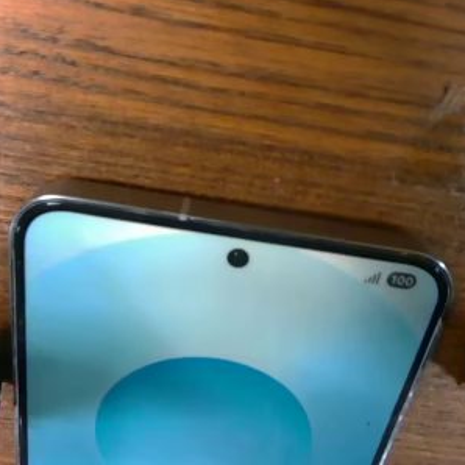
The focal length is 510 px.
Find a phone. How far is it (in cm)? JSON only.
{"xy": [225, 334], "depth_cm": 8.8}
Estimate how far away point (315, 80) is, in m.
0.07
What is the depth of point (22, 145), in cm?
7.9
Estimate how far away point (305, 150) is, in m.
0.08
